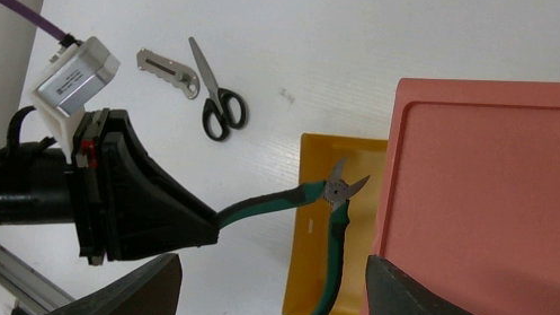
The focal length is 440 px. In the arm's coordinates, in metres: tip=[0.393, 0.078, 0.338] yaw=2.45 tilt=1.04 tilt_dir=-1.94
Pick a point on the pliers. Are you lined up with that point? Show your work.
Pliers: pixel (335, 189)
Where the gripper would land if lowered vertically: (443, 252)
Gap right in the image ≈ -0.063 m
Gap up in the image ≈ 0.052 m
Image right, in the arm's axes = (cos(yaw), sin(yaw)) = (cos(2.45), sin(2.45)) = (-0.770, 0.638)
Image up, in the arm's axes = (-sin(yaw), cos(yaw)) = (-0.638, -0.770)
Move = gap right · image right + gap up · image up = -0.063 · (-0.770, 0.638) + 0.052 · (-0.638, -0.770) = (0.015, -0.080) m
Goal = tip + move = (0.393, 0.078) + (0.015, -0.080) = (0.408, -0.002) m
Length of the move = √(0.015² + (-0.080)²) = 0.081 m
Lined up (within 0.02 m)? 0.081 ≥ 0.02, so no
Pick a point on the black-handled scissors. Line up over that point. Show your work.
Black-handled scissors: pixel (219, 114)
Where the gripper would land if lowered vertically: (443, 252)
Gap right in the image ≈ -0.265 m
Gap up in the image ≈ 0.171 m
Image right, in the arm's axes = (cos(yaw), sin(yaw)) = (cos(2.45), sin(2.45)) = (-0.770, 0.638)
Image up, in the arm's axes = (-sin(yaw), cos(yaw)) = (-0.638, -0.770)
Move = gap right · image right + gap up · image up = -0.265 · (-0.770, 0.638) + 0.171 · (-0.638, -0.770) = (0.095, -0.301) m
Goal = tip + move = (0.393, 0.078) + (0.095, -0.301) = (0.488, -0.223) m
Length of the move = √(0.095² + (-0.301)²) = 0.316 m
Lined up already (within 0.02 m)? 0.316 ≥ 0.02, so no
